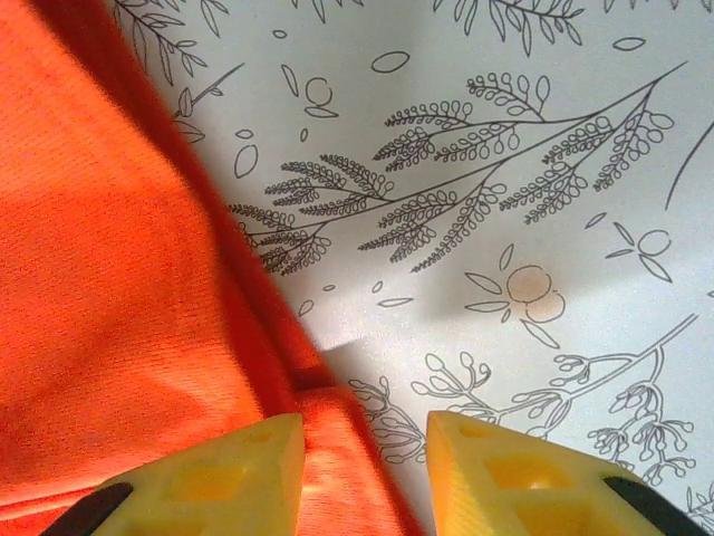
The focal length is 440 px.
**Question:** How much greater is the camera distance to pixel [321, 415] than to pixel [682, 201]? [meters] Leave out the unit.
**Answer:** 0.024

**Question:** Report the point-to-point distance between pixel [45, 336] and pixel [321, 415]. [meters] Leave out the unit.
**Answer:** 0.081

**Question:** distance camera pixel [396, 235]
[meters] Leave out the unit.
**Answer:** 0.106

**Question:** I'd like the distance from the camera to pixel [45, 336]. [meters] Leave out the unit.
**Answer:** 0.122

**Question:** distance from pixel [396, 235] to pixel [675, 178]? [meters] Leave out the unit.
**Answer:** 0.063

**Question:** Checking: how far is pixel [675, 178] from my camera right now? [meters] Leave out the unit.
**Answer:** 0.095

